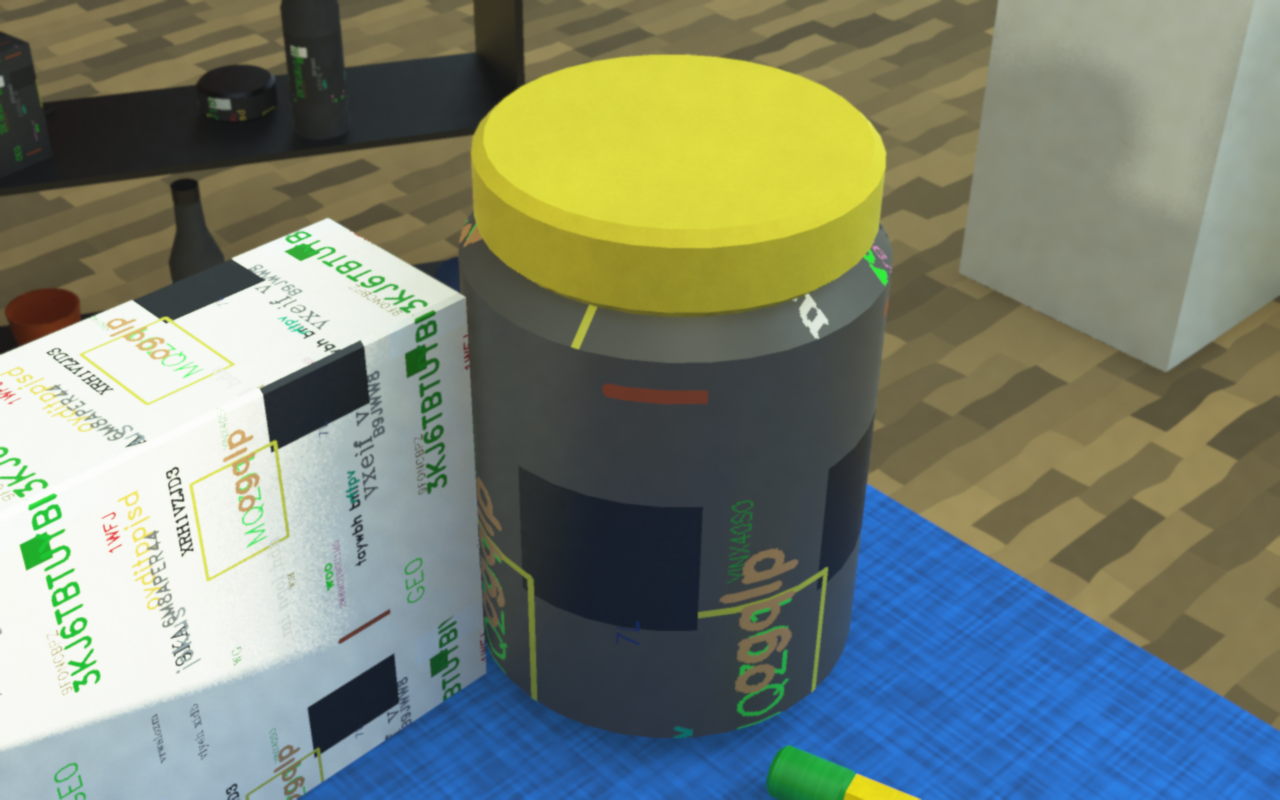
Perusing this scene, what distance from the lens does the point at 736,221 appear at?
0.792 ft

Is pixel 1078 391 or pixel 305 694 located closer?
pixel 305 694

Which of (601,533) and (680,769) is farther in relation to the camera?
(680,769)

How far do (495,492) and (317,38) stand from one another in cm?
151.0

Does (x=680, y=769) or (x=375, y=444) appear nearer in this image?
(x=375, y=444)

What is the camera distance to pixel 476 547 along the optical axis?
0.294 m

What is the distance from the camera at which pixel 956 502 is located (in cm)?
173.4

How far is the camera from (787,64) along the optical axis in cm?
264.7

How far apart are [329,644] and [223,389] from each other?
0.182 feet

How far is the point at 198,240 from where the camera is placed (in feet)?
5.908

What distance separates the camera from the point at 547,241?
0.806 ft

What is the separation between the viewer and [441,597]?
293 mm

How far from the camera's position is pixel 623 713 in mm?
290

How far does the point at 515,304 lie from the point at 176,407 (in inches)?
2.09

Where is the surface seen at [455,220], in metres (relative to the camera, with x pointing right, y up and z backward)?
(-0.247, 0.240, -2.214)

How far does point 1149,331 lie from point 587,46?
3.732 feet

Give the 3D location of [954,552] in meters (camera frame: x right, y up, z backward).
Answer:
(0.065, -0.032, -0.345)
